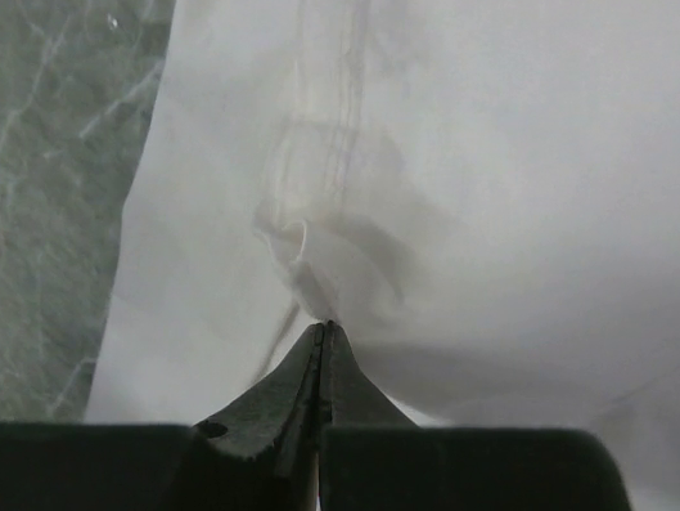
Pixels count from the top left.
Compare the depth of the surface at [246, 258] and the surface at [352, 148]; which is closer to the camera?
Should be the surface at [352, 148].

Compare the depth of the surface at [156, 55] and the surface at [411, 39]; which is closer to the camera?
Should be the surface at [411, 39].

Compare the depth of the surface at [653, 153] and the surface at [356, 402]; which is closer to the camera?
Should be the surface at [356, 402].

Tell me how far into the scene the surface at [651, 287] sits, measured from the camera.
Its depth is about 131 millimetres.

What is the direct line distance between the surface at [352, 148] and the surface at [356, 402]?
It's about 103 millimetres.

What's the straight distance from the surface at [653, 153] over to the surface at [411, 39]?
74 millimetres

